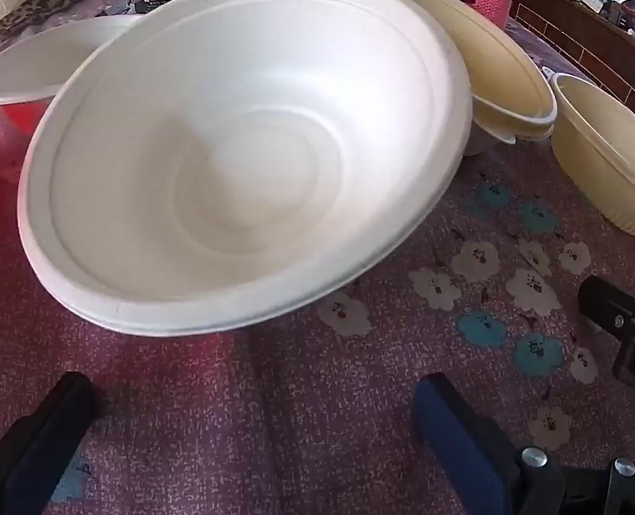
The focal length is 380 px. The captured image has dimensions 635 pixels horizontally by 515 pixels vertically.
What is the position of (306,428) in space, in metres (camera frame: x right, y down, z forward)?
(-0.002, 0.050, 0.103)

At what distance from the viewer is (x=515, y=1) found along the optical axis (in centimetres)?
99.6

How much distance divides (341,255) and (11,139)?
22.2 cm

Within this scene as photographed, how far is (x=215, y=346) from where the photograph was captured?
0.374 feet

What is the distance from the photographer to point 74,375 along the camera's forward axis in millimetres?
87

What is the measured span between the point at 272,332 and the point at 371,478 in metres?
0.06

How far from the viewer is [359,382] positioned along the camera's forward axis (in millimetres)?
114

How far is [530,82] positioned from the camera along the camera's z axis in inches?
7.02

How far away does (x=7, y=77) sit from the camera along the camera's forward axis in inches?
5.76

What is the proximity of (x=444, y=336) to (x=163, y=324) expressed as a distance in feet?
0.32

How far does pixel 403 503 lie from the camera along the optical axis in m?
0.09

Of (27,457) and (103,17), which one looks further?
(103,17)

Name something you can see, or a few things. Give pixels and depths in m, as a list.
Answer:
- large white foam bowl (246, 152): 0.135 m
- smaller white foam bowl (43, 66): 0.168 m

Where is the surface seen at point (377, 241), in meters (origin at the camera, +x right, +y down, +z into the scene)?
(0.010, -0.003, 0.065)

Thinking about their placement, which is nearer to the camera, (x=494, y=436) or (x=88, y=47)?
(x=494, y=436)

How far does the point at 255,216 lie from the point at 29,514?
112 millimetres

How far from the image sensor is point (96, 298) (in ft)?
0.23

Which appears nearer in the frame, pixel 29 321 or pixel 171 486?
pixel 171 486
